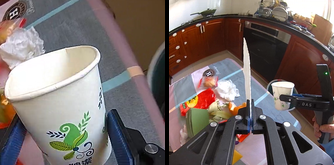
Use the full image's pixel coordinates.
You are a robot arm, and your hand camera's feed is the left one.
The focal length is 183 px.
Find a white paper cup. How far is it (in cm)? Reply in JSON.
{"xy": [63, 102], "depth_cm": 9.0}
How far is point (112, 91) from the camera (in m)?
0.241
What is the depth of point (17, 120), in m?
0.106
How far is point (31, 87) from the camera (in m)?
0.122
